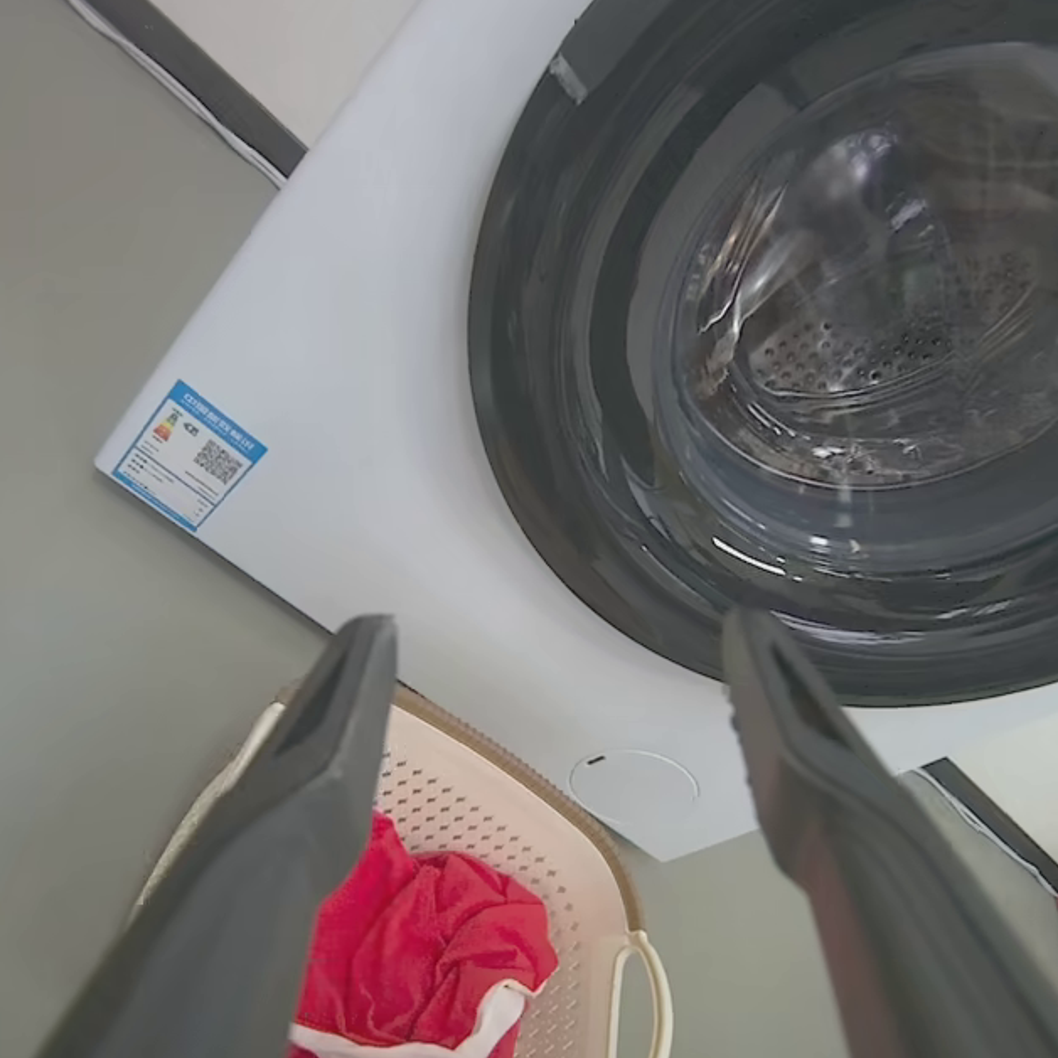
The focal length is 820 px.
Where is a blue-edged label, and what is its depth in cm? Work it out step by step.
Position in the image: (196, 454)
Endpoints: (144, 426), (228, 491)
Apparent span = √((228 − 144)² + (491 − 426)²) = 106 px
Actual span ≈ 6.7 cm
Depth = focal length × actual span ÷ apparent span = 820 × 6.7 ÷ 106 = 51.8 cm
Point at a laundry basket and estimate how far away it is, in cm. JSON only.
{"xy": [465, 799], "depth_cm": 55.4}
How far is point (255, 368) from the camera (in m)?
0.497
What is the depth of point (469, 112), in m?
0.390
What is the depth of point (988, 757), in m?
1.243
